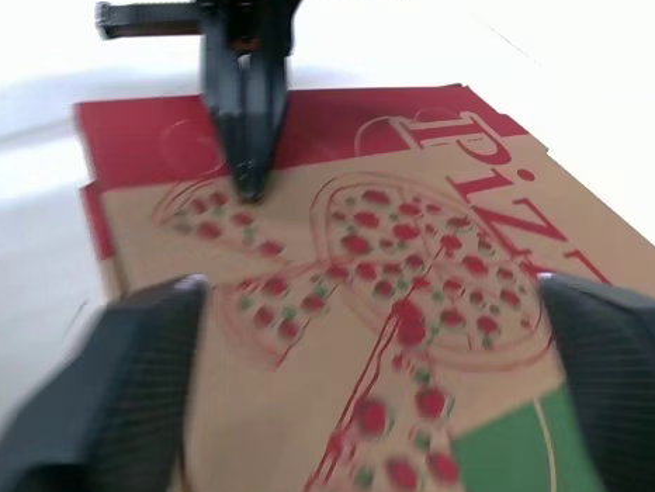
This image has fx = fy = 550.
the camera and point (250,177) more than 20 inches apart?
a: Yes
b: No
b
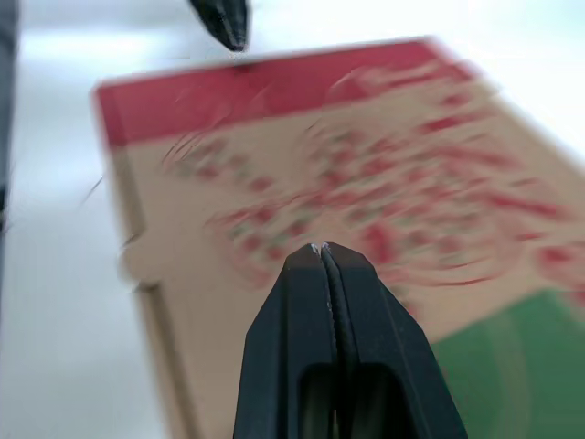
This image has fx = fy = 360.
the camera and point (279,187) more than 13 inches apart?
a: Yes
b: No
b
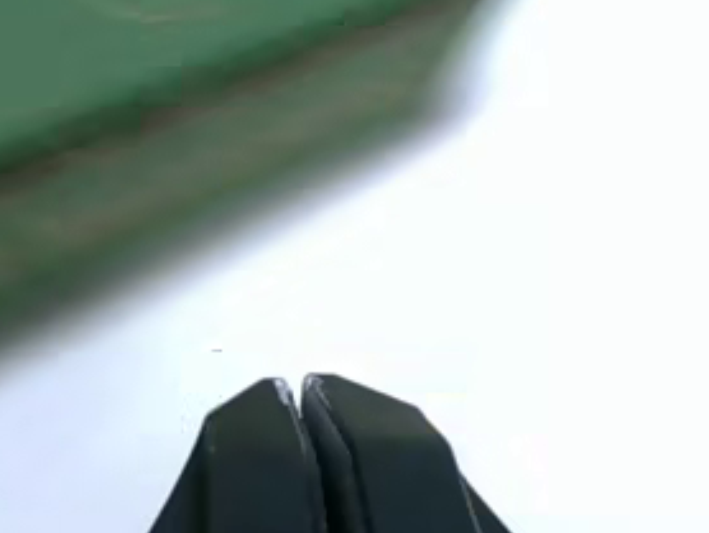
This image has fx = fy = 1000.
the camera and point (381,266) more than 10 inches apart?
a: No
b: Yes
a
